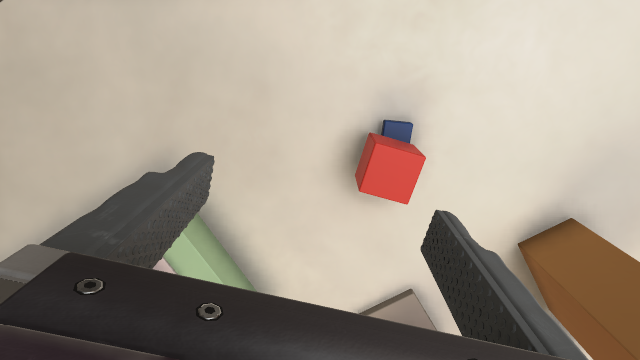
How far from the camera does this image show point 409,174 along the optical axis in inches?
16.35

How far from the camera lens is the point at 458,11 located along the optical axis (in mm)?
429

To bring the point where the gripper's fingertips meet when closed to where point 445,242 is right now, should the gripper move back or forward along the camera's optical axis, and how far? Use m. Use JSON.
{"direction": "back", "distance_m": 0.022}

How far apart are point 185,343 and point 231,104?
1.426 ft

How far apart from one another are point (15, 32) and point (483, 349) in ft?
1.90

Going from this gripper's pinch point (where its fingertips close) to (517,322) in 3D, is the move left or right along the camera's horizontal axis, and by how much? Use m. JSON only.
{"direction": "right", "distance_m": 0.056}

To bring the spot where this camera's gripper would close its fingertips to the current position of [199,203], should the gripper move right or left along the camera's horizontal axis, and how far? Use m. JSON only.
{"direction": "left", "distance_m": 0.056}

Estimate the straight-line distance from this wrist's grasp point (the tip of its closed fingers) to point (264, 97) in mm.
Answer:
308

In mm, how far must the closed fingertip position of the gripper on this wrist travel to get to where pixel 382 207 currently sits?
335

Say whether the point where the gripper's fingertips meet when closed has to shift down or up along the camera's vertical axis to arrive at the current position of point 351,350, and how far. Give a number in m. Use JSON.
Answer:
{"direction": "down", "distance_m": 0.018}

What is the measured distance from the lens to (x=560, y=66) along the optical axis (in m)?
0.45

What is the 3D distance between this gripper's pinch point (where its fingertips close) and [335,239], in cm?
34.7

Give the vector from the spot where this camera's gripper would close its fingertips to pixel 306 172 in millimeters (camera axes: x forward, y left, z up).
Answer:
(308, 19, 22)

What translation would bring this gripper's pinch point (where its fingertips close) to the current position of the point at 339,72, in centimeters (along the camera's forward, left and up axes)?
(26.7, -2.3, 14.3)

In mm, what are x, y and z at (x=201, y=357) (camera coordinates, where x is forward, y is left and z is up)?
(56, 18, -27)

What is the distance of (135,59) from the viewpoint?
1.474 ft

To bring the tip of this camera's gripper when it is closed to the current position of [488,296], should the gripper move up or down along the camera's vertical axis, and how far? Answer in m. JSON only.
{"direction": "down", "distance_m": 0.026}

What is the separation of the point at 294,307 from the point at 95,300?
0.03 meters

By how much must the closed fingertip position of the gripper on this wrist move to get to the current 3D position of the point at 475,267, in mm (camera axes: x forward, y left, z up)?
(-50, -56, -20)

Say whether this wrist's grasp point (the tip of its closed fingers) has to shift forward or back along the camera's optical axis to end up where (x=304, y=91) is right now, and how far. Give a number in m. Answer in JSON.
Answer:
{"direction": "forward", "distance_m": 0.274}
